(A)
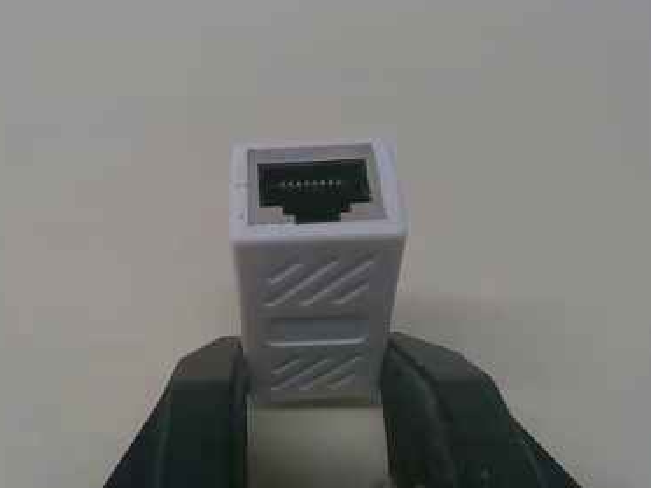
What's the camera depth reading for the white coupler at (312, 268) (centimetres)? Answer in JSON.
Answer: {"value_cm": 8.4}
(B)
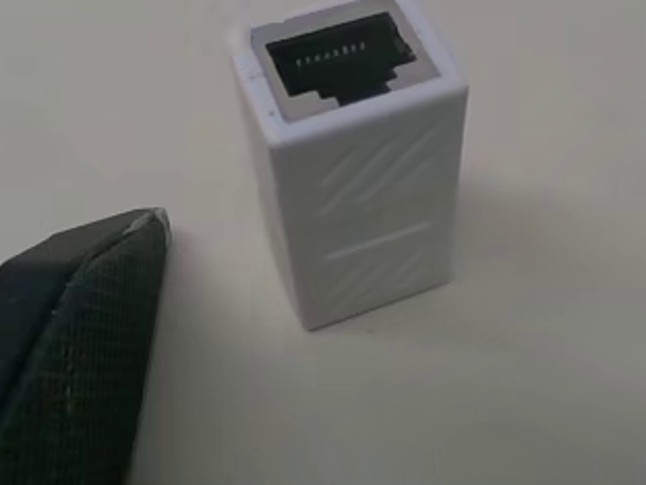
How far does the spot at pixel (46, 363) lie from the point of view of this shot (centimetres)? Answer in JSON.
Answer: {"value_cm": 6.8}
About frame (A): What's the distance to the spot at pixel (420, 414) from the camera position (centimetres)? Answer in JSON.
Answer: {"value_cm": 7.6}
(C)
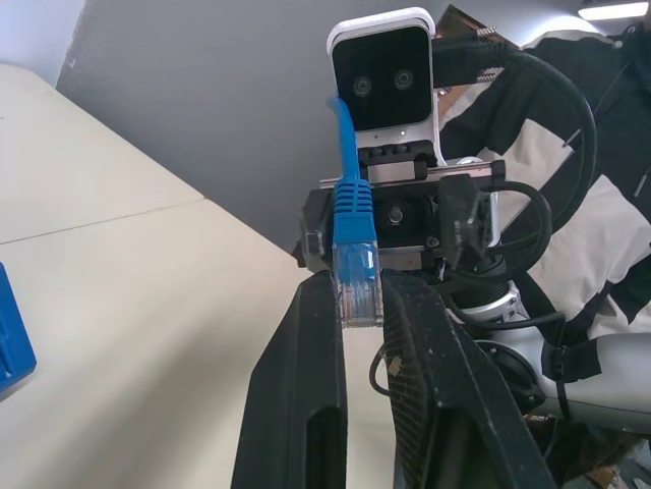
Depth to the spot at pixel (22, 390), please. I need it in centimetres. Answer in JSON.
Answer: {"value_cm": 26.2}
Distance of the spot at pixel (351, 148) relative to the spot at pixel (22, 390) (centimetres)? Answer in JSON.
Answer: {"value_cm": 27.6}
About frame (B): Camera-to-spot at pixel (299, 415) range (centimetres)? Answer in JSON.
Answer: {"value_cm": 9.5}
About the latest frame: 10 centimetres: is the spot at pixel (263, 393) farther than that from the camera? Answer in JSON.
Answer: {"value": false}
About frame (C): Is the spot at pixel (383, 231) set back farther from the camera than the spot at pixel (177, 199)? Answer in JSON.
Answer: {"value": false}
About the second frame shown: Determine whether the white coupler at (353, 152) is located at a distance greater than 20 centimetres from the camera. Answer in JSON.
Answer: {"value": false}
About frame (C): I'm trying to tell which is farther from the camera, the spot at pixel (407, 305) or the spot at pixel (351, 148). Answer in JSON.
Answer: {"value": "spot at pixel (351, 148)"}
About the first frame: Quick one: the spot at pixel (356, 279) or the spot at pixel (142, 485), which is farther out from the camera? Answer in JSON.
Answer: {"value": "spot at pixel (356, 279)"}
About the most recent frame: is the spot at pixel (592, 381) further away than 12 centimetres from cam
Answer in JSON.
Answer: {"value": true}
